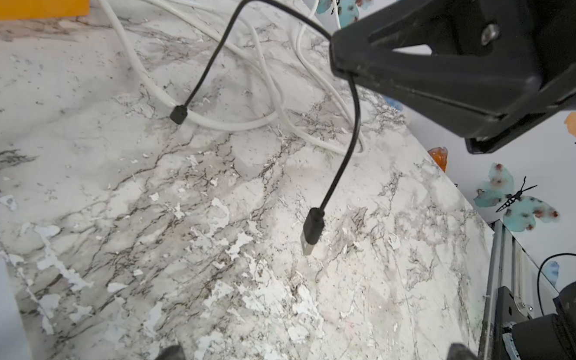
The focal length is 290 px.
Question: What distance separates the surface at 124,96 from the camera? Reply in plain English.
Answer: Somewhere near 26.5cm.

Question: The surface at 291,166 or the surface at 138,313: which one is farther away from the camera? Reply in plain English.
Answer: The surface at 291,166.

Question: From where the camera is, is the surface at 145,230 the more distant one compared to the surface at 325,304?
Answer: no

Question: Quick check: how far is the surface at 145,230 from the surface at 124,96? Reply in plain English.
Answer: It's about 12.0cm.

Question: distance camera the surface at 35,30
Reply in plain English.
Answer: Depth: 25.5cm.

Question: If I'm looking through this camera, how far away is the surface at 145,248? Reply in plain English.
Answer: Roughly 20.5cm.

